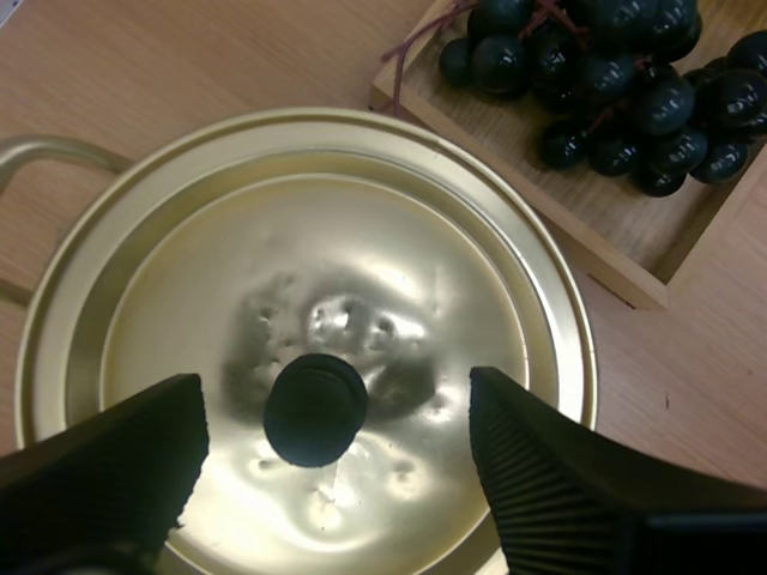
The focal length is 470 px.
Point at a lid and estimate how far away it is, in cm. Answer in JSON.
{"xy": [397, 252], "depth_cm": 14.2}
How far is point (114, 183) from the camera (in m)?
0.128
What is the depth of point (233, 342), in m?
0.138
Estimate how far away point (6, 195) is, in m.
0.202
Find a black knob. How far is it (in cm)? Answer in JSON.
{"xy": [314, 409], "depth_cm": 11.7}
